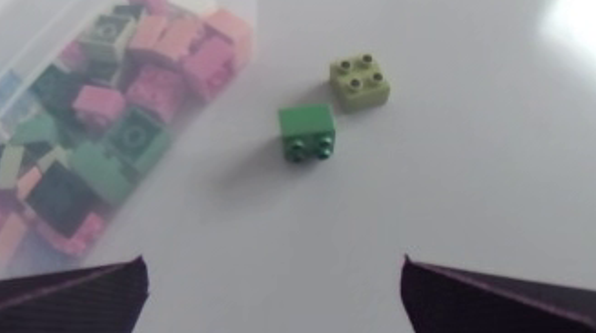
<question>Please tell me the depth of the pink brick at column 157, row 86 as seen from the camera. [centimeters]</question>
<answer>Depth: 21.5 centimeters.</answer>
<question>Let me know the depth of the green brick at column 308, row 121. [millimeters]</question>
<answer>That's 238 millimeters.</answer>
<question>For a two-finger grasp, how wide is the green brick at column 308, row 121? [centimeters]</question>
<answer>That'd be about 3.1 centimeters.</answer>
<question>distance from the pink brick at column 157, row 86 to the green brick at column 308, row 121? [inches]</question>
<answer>I get 3.5 inches.</answer>
